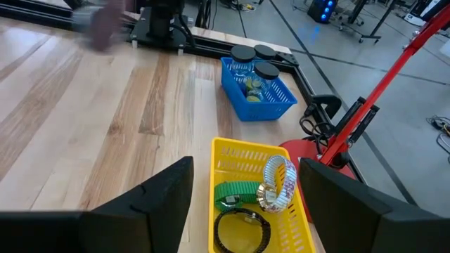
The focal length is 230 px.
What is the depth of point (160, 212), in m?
0.07
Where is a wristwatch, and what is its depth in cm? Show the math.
Position in the image: (274, 203)
Edges: (269, 212), (286, 159)
Size in pixels = √((286 - 269)² + (212 - 159)²) = 56 px
Real size ≈ 7.0 cm
Distance = focal length × real size / size in pixels = 230 × 7.0 / 56 = 28.8 cm
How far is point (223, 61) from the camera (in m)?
0.48
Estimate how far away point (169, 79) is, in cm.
48.1
